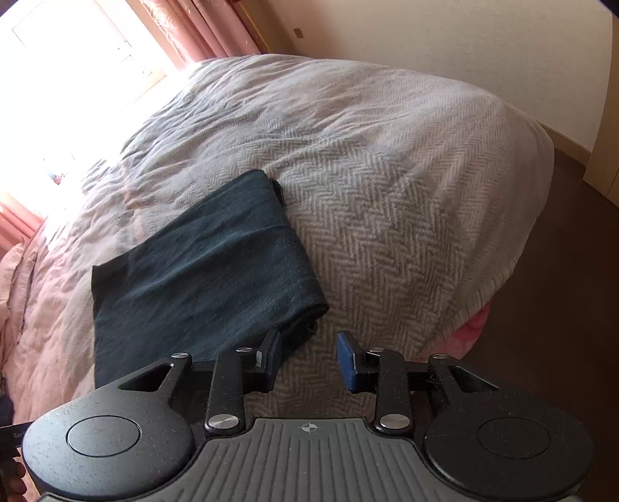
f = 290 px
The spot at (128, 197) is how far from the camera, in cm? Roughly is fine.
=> 57 centimetres
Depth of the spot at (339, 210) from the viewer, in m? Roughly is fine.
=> 0.27 metres
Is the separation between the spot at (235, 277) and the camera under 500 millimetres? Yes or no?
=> yes
